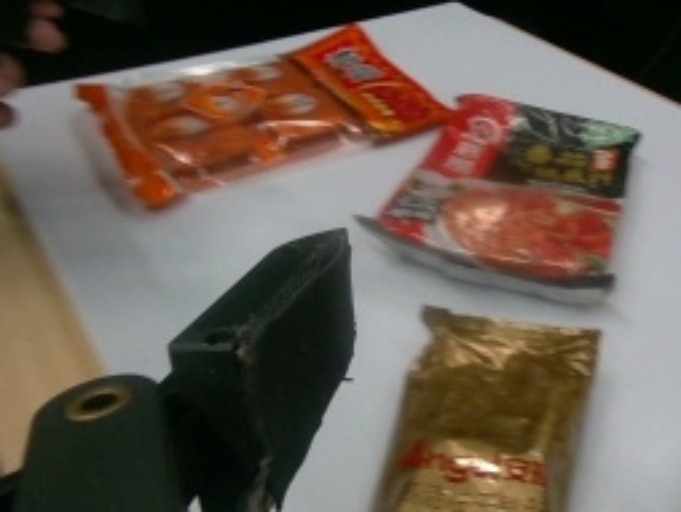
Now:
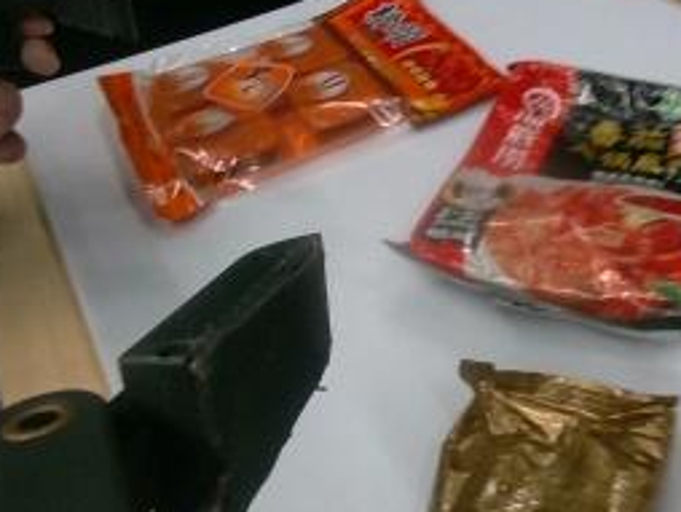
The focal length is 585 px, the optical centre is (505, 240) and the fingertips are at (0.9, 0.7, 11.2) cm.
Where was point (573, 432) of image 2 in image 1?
[516, 359]
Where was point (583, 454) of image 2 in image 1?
[525, 373]
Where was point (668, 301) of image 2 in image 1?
[591, 266]
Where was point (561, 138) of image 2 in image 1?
[501, 154]
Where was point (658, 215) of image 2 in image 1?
[582, 207]
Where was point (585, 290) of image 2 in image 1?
[524, 257]
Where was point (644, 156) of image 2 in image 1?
[570, 171]
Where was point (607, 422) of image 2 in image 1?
[543, 355]
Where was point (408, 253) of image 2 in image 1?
[376, 228]
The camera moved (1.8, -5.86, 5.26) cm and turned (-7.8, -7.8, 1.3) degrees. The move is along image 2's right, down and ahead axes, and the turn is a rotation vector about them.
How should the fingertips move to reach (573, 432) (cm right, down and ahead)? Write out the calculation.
Same point in image 1: (516, 359)
Lens distortion: small
Corrected for the turn = (516, 359) rotated by (7.8, 7.8, -1.3) degrees = (597, 277)
Shift in y = 277 - 432 = -155 px
Pixels from centre = 277 - 240 = 37 px
Depth = (focal length * move down - pixels from centre * move ahead) / shift = (585 * (-5.86) - 37 * 5.26) / (-155) = (-3428.1 - 194.62) / (-155) = -3622.72 / (-155) = 23.4 cm
Right of the camera = (x - centre x) * depth / focal length = (573 - 505) * 23.4 / 585 = 2.7 cm
Down from the camera = (y - centre y) * depth / focal length = (432 - 240) * 23.4 / 585 = 7.7 cm
From the fingertips = (right, down, depth) - fingertips = (2.7, 7.7, 23.4) - (0.9, 0.7, 11.2) = (1.8, 7.0, 12.2) cm
Between the fingers? no
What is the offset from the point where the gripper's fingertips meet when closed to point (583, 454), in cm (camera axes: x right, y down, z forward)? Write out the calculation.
Same point in image 1: (525, 373)
Lens distortion: small
Corrected for the turn = (525, 373) rotated by (7.8, 7.8, -1.3) degrees = (607, 291)
Shift in y = 291 - 454 = -163 px
Pixels from centre = 291 - 240 = 51 px
Depth = (focal length * move down - pixels from centre * move ahead) / shift = (585 * (-5.86) - 51 * 5.26) / (-163) = (-3428.1 - 268.26) / (-163) = -3696.36 / (-163) = 22.7 cm
Right of the camera = (x - centre x) * depth / focal length = (583 - 505) * 22.7 / 585 = 3.0 cm
Down from the camera = (y - centre y) * depth / focal length = (454 - 240) * 22.7 / 585 = 8.3 cm
From the fingertips = (right, down, depth) - fingertips = (3.0, 8.3, 22.7) - (0.9, 0.7, 11.2) = (2.1, 7.6, 11.5) cm
Between the fingers? no
